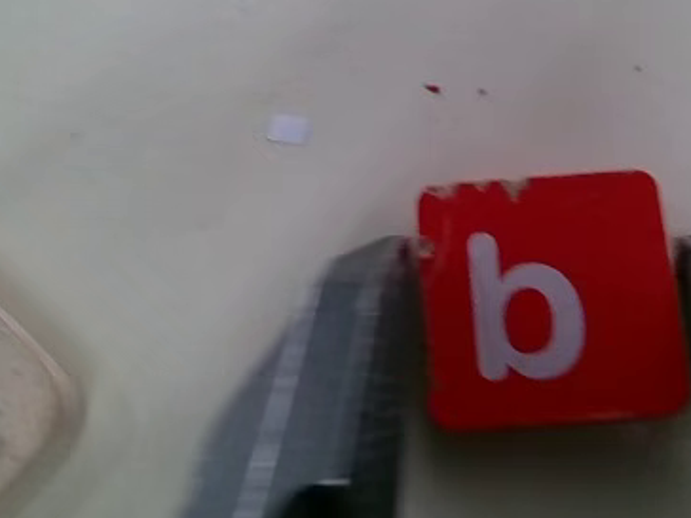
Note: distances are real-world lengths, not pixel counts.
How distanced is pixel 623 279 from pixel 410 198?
3.3 cm

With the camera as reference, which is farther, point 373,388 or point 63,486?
point 63,486

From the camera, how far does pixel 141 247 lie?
0.114 metres

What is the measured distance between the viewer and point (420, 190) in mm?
111

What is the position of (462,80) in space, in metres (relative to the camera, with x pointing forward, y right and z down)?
(0.115, 0.018, -0.028)

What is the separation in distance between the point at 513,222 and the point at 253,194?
0.131 feet

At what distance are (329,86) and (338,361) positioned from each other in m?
0.059

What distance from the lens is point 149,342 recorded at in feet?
0.356

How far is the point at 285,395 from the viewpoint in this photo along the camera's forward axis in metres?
0.070

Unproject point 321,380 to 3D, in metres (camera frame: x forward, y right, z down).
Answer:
(0.071, -0.002, 0.011)

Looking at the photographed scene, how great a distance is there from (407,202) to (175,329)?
0.038 metres

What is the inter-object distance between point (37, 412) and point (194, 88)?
0.053 m

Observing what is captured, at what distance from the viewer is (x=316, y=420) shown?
6.7 cm

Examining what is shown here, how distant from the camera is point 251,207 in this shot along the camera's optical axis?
0.373 feet

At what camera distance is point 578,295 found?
0.304 feet

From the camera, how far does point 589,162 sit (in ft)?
0.355

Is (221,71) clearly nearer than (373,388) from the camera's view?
No

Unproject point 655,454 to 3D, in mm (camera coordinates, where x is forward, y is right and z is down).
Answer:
(94, 40, 25)

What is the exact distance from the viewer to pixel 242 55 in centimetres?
12.2

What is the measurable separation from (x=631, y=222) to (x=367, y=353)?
42mm
